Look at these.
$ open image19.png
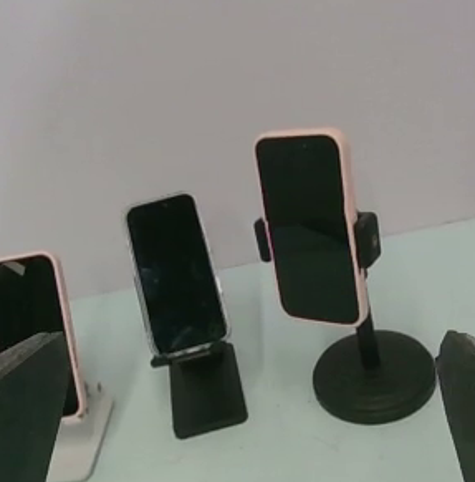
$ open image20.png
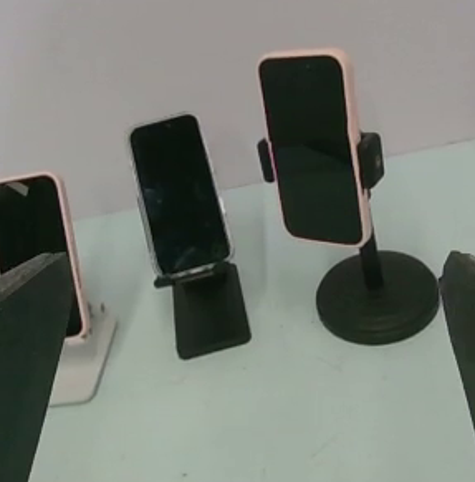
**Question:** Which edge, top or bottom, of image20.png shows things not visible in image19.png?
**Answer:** bottom

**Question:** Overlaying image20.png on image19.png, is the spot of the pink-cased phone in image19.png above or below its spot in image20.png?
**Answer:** below

